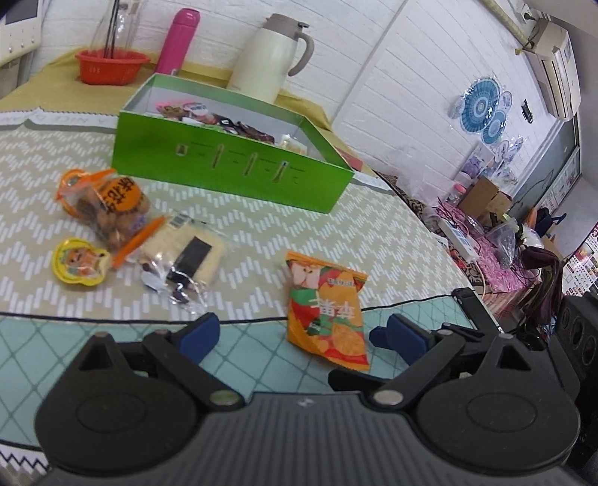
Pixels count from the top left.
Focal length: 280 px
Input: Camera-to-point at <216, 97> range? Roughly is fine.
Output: 40 cm.
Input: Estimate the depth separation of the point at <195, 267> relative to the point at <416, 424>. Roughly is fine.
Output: 14 cm.
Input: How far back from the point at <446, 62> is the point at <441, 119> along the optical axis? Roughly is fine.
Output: 20 cm.
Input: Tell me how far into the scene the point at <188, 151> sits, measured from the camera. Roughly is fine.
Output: 25 cm.
